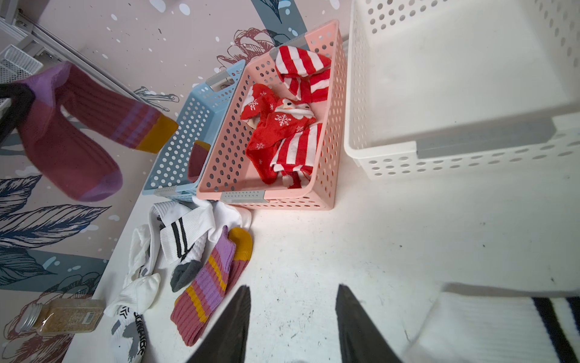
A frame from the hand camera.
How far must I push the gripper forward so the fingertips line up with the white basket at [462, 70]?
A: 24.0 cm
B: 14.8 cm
A
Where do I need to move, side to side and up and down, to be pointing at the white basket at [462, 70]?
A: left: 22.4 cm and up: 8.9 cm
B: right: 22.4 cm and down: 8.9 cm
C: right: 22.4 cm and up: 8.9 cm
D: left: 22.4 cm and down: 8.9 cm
C
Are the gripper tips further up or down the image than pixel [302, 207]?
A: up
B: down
B
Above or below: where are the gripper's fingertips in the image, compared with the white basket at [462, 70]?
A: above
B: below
B
